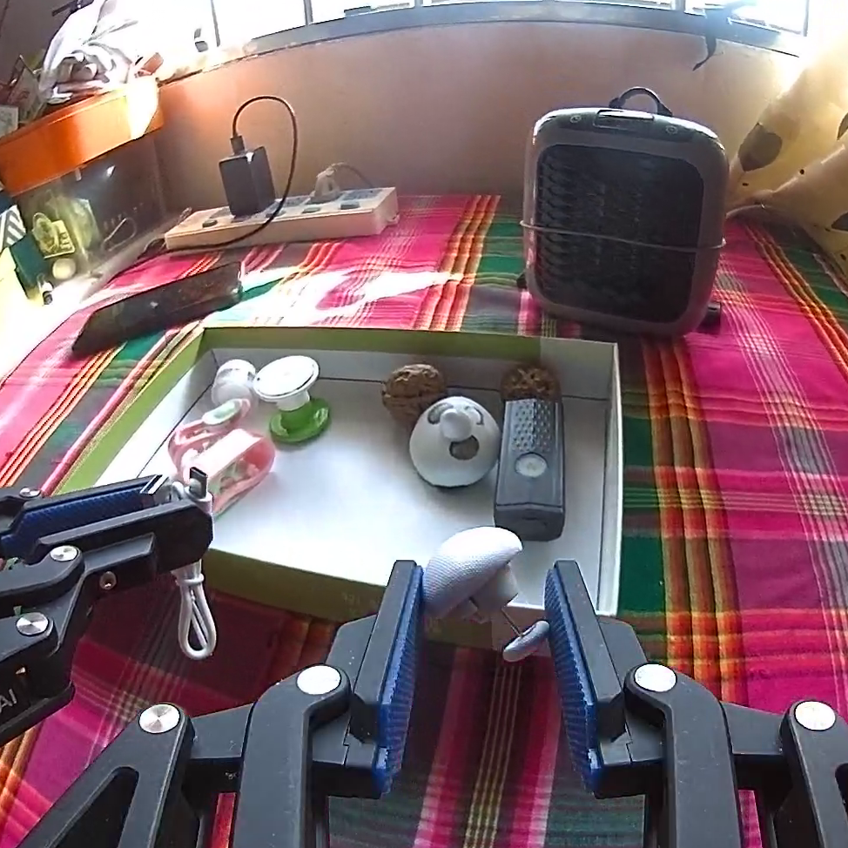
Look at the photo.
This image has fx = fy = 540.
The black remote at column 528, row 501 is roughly 2.6 centimeters across.
